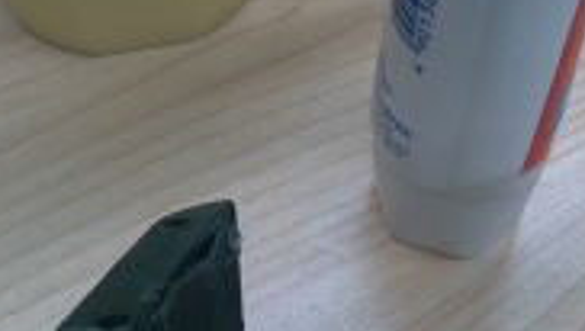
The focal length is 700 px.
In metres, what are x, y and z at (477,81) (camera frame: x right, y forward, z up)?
(0.031, 0.113, 0.014)

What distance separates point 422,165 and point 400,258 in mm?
33

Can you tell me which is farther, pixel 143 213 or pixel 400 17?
pixel 143 213

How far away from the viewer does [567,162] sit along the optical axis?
172 millimetres

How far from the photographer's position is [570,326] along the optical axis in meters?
0.14

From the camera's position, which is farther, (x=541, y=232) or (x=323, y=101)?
(x=323, y=101)

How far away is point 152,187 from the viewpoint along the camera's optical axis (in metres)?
0.17

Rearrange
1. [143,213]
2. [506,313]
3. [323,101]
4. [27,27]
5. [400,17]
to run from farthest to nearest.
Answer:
1. [27,27]
2. [323,101]
3. [143,213]
4. [506,313]
5. [400,17]

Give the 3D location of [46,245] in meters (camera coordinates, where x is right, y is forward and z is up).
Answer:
(-0.054, 0.162, -0.018)

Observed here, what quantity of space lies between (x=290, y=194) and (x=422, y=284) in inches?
1.52

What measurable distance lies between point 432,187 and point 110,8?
100 mm

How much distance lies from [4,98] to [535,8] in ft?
0.46

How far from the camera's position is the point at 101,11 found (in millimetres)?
188

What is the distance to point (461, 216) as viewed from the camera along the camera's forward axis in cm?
14.0

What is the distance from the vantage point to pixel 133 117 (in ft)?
0.61

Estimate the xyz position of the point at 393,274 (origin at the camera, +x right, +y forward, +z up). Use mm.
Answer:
(23, 154, -24)

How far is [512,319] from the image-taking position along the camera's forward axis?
14.5cm

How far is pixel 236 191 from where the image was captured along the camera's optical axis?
0.17 meters

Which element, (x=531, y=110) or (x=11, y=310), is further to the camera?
(x=11, y=310)

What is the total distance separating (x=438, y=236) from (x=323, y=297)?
28 millimetres

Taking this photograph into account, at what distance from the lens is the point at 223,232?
9.4 cm

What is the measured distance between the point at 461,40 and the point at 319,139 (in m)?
0.07

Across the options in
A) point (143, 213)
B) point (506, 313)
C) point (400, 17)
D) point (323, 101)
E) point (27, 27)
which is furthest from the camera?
point (27, 27)
